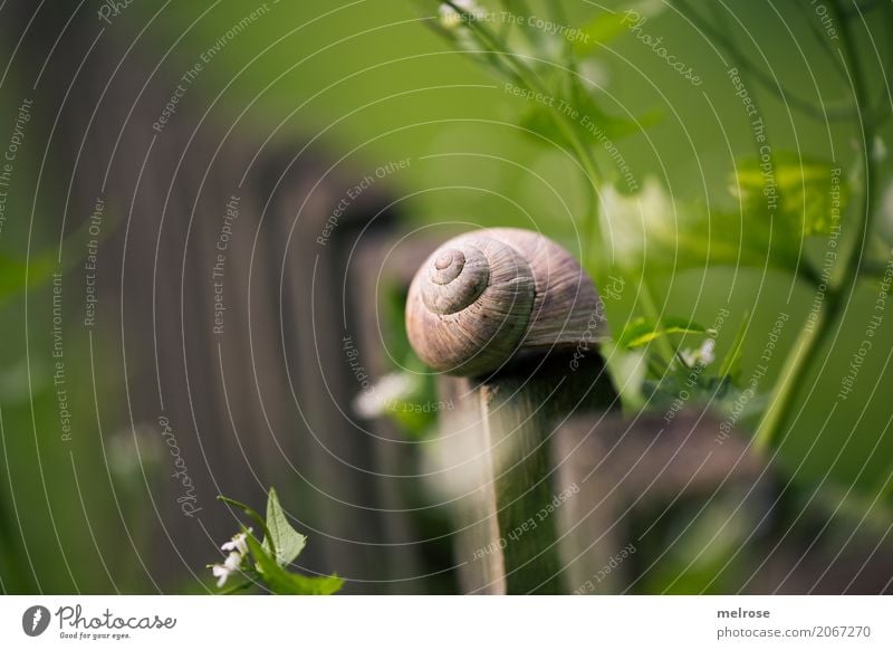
* **sensor-to-green leaf seen at (685, 233) distance:** 0.288 m
* **the green plant seen at (268, 556) observed depth:** 0.257 m
* **point (603, 506) depth value:** 0.259 m
* **point (518, 374) distance from lens:** 0.256 m
